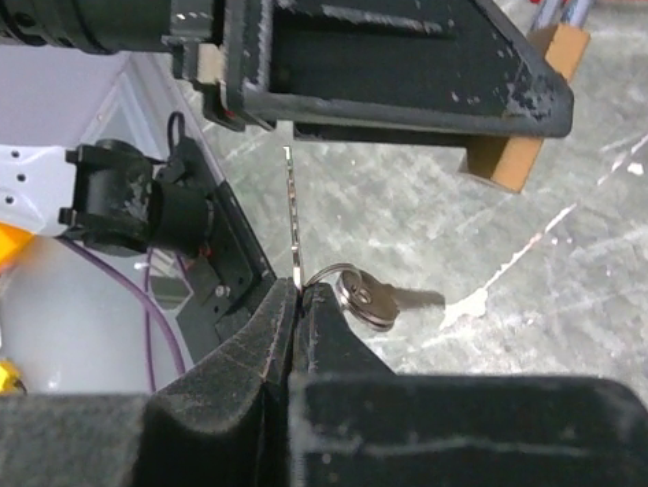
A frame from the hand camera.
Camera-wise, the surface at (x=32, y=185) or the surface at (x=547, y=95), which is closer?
the surface at (x=547, y=95)
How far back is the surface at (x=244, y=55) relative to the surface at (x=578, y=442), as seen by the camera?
9.8 centimeters
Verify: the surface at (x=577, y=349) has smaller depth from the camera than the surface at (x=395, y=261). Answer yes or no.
yes
